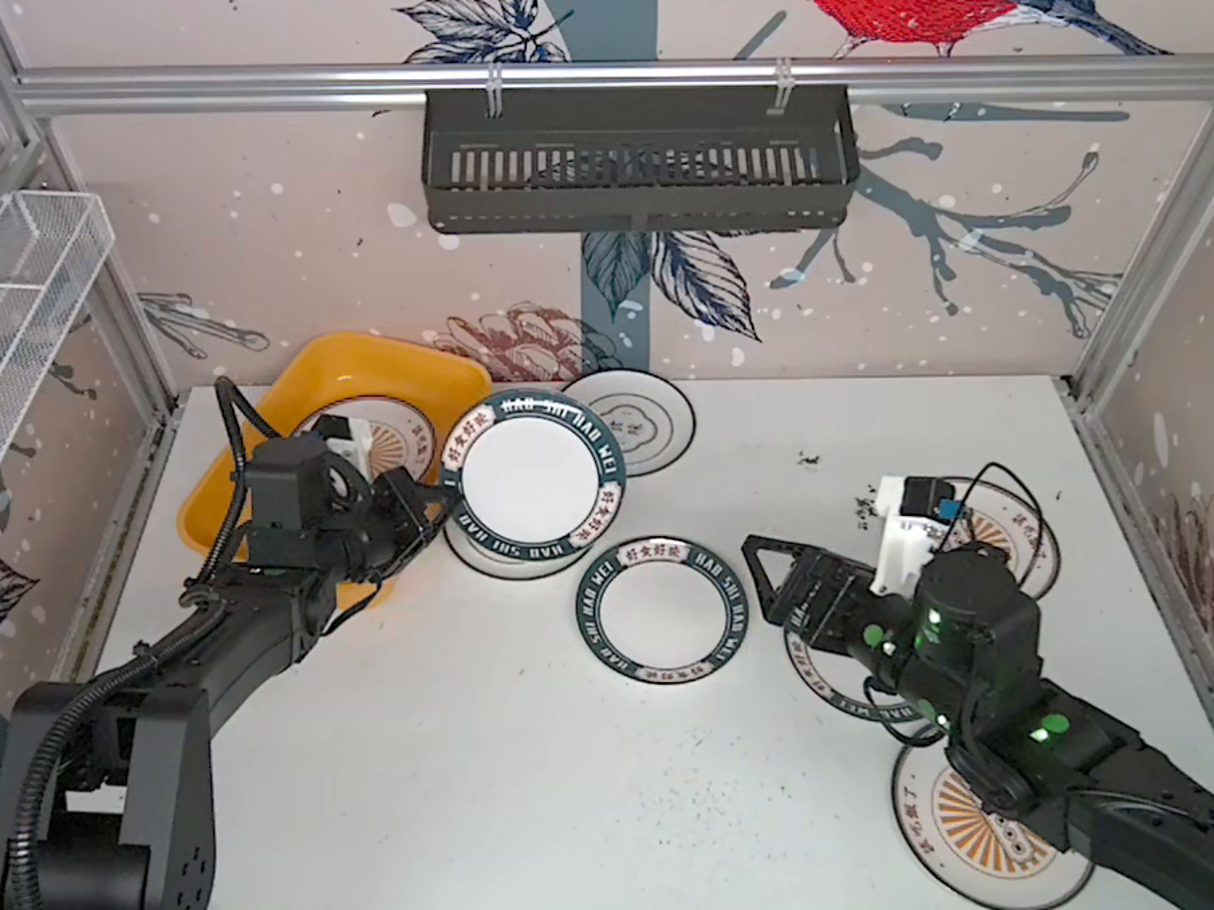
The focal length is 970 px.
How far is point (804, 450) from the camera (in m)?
1.16
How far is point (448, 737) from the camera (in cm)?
94.0
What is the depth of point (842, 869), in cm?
85.2
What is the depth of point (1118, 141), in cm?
100.6
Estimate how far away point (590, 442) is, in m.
0.96
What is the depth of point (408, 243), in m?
1.11
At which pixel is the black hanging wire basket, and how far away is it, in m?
(787, 158), 0.957 m
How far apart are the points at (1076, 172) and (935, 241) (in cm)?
15.5
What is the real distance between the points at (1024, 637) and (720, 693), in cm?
41.4
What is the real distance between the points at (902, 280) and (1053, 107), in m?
0.24
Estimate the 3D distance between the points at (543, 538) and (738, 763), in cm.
28.1
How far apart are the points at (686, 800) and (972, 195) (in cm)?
71.5
